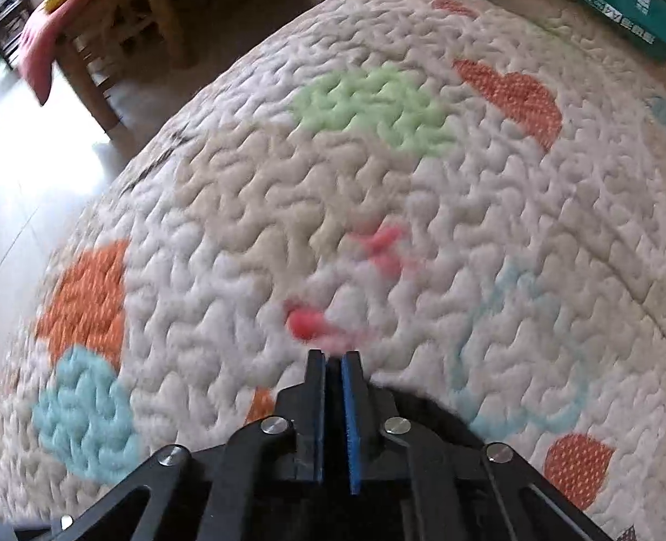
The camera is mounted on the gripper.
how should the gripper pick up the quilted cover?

Pinch a fold or a loose edge gently and lift slowly so the fabric doesn't snag or slip.

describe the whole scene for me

A black gripper is over a pale quilted cover decorated with colourful patches, including hearts, with some pinkish-red marks near the middle. At the upper left there's a shiny pale floor, with wooden legs and some pink fabric beside it. Part of a teal item with white print shows in the top right corner.

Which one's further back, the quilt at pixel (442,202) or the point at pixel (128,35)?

the point at pixel (128,35)

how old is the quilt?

Can't tell from the photo.

